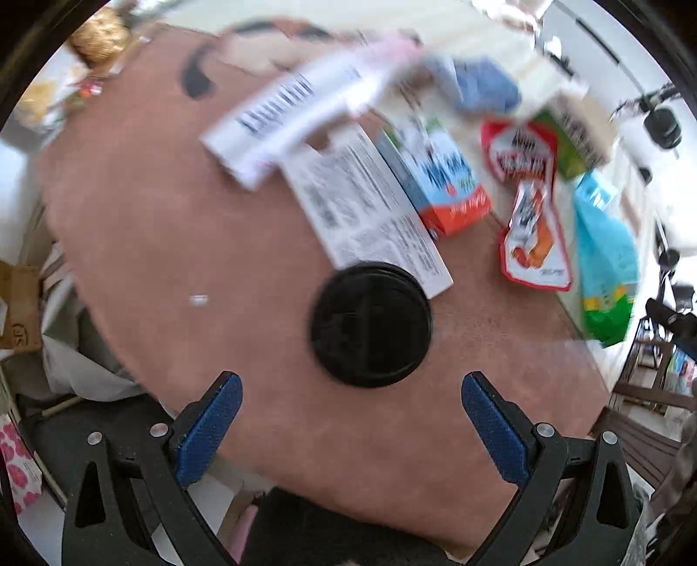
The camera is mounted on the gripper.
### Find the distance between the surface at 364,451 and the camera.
0.201 metres

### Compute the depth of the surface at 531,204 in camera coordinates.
0.210 metres

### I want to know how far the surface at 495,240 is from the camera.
0.219 metres

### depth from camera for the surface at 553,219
0.212 metres

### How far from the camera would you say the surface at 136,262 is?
0.184 metres

